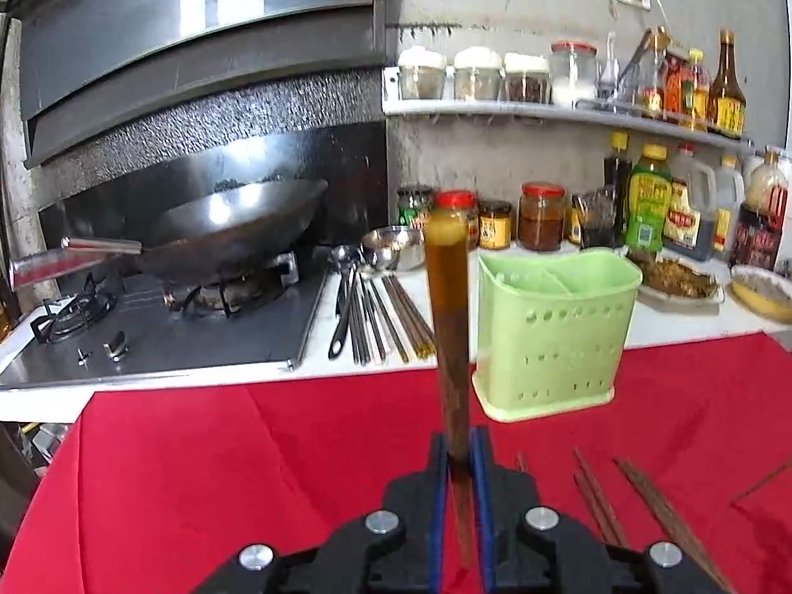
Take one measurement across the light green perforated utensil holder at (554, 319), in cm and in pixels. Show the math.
True size ≈ 15.7 cm
Opposite edges: (553, 413), (560, 254)
Apparent size = √((560 − 553)² + (413 − 254)²) = 159 px
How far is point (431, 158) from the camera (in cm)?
71.9
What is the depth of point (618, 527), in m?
0.260
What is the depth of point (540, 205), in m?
0.721
